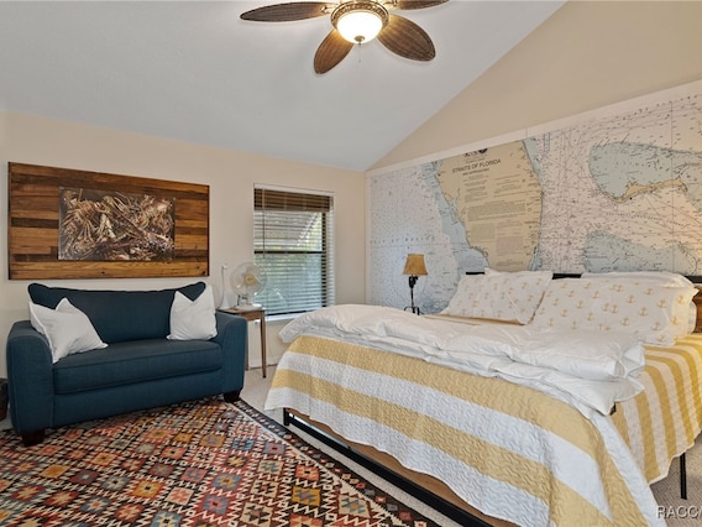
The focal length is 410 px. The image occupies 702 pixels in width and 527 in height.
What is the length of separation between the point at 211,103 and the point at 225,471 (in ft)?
9.46

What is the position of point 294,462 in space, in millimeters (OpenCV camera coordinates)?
(-315, 1116, 2292)

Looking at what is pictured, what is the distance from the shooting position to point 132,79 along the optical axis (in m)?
3.09

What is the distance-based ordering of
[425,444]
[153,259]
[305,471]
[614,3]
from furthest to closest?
[153,259], [614,3], [305,471], [425,444]

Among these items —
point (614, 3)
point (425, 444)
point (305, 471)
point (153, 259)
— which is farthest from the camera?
point (153, 259)

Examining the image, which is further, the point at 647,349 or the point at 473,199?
the point at 473,199

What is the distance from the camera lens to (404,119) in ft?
14.3

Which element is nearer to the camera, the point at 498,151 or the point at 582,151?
the point at 582,151

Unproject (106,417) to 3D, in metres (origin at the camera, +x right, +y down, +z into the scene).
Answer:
(-1.71, 1.08, 2.86)

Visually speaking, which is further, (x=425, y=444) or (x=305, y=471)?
(x=305, y=471)

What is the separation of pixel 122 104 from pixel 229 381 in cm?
239

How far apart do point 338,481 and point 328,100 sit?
3.15 metres

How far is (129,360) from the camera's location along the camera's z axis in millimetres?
2802

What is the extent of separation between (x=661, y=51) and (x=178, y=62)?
345cm

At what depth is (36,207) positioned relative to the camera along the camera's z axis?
3.22 meters

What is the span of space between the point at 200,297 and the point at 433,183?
2617mm

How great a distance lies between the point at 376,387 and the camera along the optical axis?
6.57ft

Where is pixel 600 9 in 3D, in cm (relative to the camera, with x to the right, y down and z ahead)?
(189, -193, 309)

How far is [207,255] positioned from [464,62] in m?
3.05

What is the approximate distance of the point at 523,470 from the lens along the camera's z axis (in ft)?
4.57

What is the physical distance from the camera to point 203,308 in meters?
3.45

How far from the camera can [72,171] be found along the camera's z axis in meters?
3.38

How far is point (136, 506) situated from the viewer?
1.90 metres
